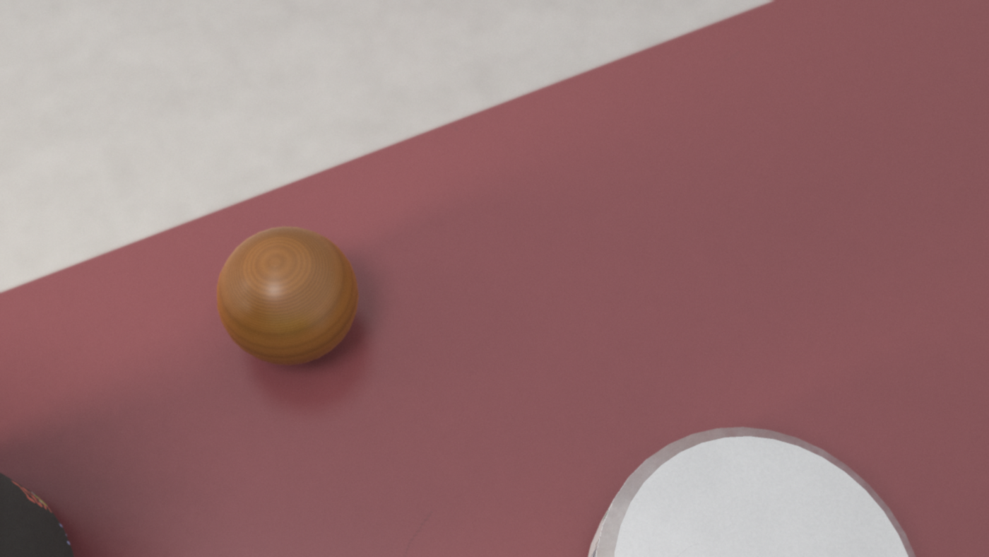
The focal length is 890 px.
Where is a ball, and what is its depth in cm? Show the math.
Location: (287, 295)
Endpoints: (224, 264), (349, 327)
Apparent span = sqrt((349 - 224)**2 + (327 - 264)**2) = 140 px
Actual span ~ 4.1 cm
Distance from the camera = focal length * actual span / apparent span = 890 * 4.1 / 140 = 26.1 cm
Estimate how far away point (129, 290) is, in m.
0.296
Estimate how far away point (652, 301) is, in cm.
30.0
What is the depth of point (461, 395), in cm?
28.2
